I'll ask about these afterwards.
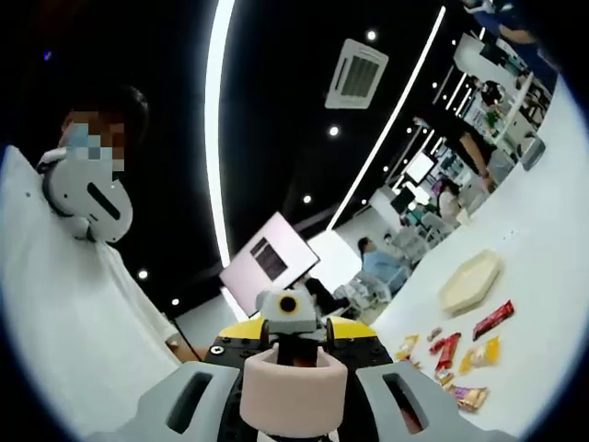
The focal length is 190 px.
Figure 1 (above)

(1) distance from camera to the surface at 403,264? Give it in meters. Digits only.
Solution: 2.08
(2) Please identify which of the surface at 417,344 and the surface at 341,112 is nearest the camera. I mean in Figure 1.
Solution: surface at 417,344
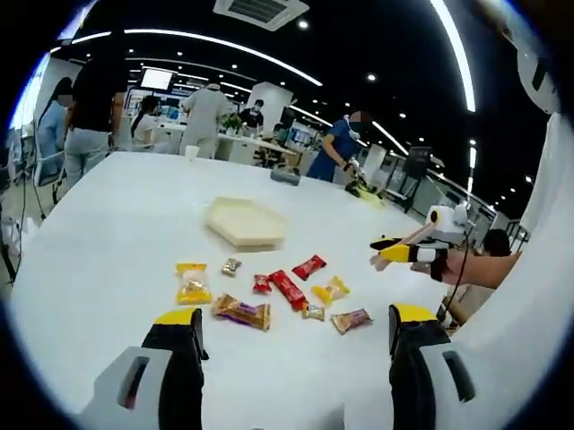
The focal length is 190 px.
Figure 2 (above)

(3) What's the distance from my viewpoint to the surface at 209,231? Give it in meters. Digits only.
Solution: 0.40
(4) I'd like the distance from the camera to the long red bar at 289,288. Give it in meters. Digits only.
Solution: 0.31
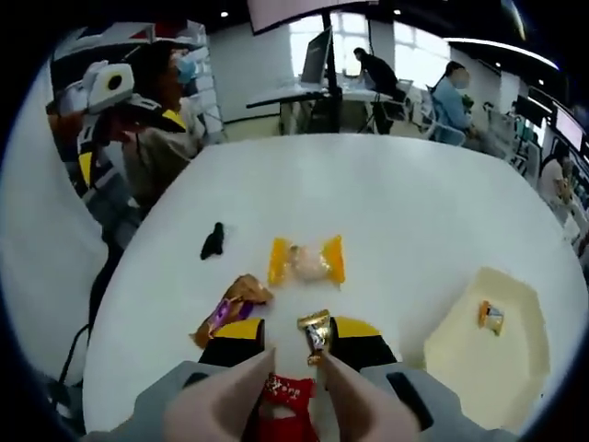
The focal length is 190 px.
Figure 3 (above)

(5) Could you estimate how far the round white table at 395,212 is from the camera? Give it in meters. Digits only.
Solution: 0.24
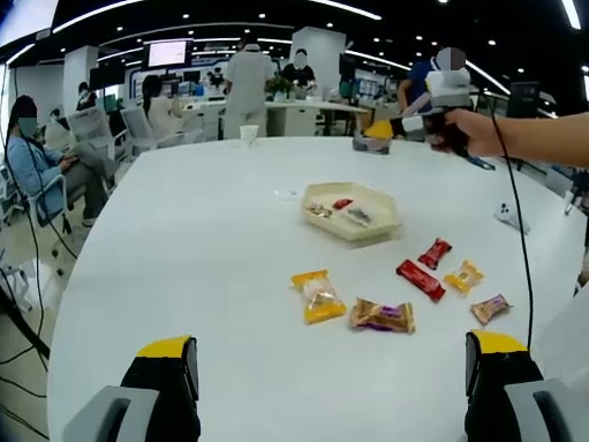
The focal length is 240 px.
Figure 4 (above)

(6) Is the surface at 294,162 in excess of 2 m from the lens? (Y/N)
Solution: N
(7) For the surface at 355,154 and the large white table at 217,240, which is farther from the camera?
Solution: surface at 355,154
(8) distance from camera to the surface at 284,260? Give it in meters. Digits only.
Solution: 0.37
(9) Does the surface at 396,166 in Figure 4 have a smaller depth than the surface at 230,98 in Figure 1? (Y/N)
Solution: Y
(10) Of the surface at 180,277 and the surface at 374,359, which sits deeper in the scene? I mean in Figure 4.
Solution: surface at 180,277
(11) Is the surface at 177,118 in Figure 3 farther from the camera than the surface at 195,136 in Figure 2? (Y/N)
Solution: N
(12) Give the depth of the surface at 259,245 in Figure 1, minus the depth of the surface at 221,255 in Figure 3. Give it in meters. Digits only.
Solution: 0.87
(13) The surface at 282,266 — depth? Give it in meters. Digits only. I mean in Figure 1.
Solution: 1.02
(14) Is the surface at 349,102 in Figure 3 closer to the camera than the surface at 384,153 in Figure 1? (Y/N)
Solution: Y
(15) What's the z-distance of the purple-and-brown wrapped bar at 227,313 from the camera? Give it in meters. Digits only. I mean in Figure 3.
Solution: 0.14
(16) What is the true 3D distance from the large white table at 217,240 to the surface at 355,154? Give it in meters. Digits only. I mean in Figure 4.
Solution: 0.69
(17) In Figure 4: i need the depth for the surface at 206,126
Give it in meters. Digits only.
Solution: 2.40
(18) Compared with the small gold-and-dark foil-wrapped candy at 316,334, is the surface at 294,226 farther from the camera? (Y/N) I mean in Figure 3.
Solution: Y
